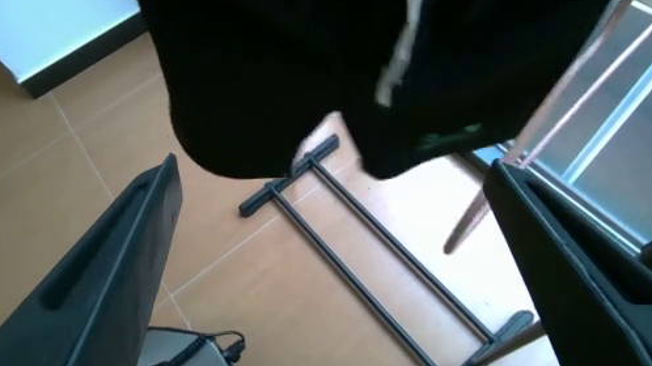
pixel 572,337 depth - 0.14 m
foreground pick, pixel 206,186 vs pixel 451,268 - pixel 451,268
distance from pixel 451,268 to pixel 486,343 - 0.21 m
distance camera to pixel 245,190 - 1.39 m
pixel 486,343 depth value - 1.10 m
